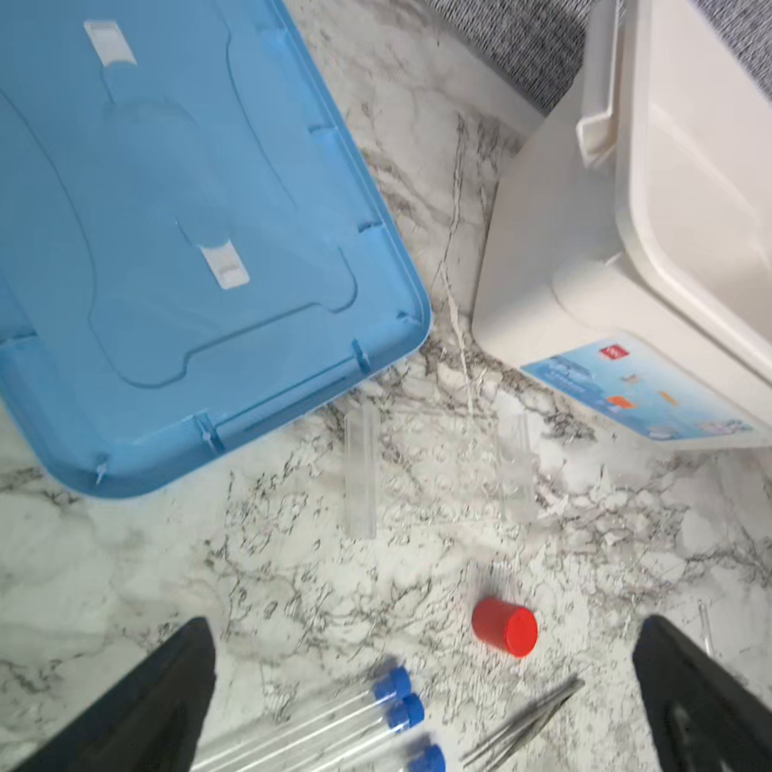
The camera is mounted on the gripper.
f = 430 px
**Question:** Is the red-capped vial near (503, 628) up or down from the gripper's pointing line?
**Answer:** Down.

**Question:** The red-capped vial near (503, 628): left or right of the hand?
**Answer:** Right.

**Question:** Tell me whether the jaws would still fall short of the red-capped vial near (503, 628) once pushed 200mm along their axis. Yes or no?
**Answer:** No.

